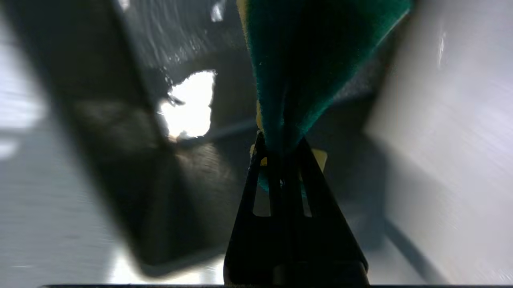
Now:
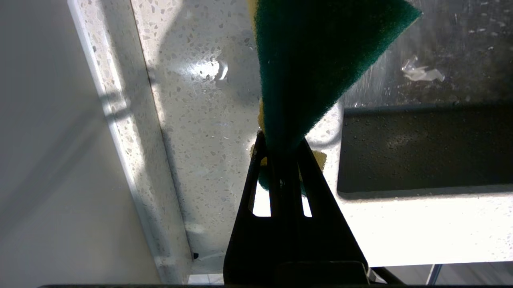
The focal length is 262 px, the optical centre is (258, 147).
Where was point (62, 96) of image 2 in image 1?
out of view
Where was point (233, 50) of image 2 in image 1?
out of view
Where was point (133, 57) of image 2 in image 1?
out of view
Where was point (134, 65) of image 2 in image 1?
out of view
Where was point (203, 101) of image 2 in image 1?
out of view
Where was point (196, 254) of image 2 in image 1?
out of view
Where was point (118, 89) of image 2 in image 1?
out of view
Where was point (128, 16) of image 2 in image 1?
out of view
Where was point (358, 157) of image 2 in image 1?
[200, 198]
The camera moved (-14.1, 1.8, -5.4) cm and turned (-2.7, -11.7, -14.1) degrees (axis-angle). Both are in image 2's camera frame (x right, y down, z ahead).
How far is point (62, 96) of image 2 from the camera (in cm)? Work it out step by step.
Match in image 1: out of view, so can't triangulate
Depth by eye: about 13.4 cm
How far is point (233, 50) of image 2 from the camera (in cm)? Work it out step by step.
Match in image 1: out of view, so can't triangulate
Depth by eye: about 19.6 cm
